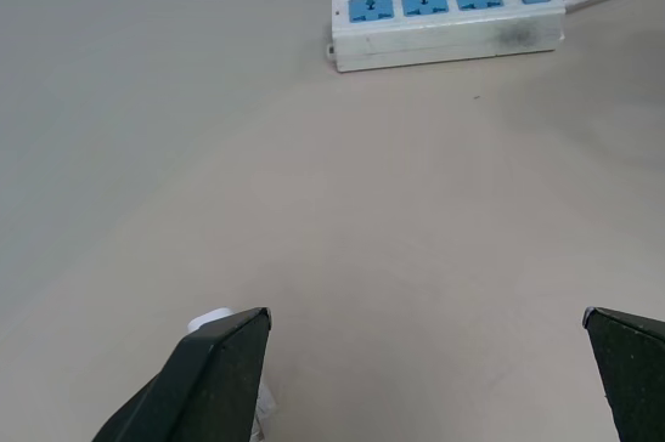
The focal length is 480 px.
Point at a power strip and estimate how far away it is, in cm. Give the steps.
Location: (384, 30)
Edge pixels: (332, 33), (562, 33)
Apparent span = 562 - 332 = 230 px
Actual span ~ 16.3 cm
Depth = focal length * actual span / apparent span = 480 * 16.3 / 230 = 34.0 cm
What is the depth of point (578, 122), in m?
0.30
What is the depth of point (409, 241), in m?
0.27
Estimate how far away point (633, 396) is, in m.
0.08
